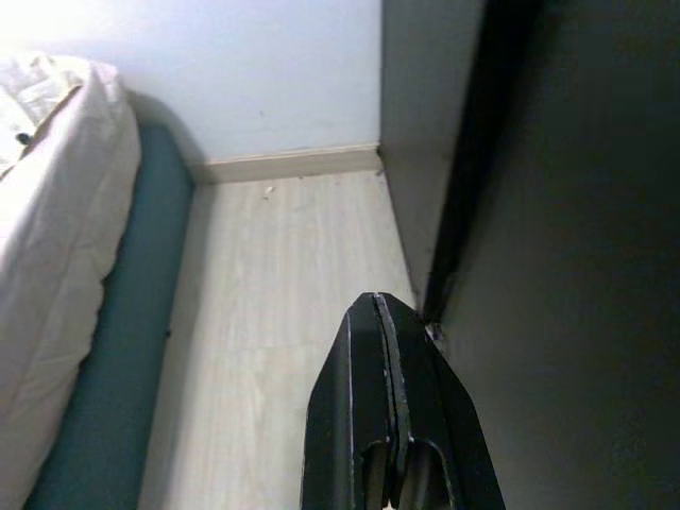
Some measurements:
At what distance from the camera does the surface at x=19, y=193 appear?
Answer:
It's 59.0 cm away.
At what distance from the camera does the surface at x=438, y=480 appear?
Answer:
It's 6.5 cm away.
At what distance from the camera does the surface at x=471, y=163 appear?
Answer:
It's 45.2 cm away.
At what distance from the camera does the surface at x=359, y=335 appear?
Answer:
It's 8.5 cm away.
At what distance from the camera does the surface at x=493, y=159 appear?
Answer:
It's 42.5 cm away.
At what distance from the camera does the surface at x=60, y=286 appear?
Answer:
It's 59.6 cm away.
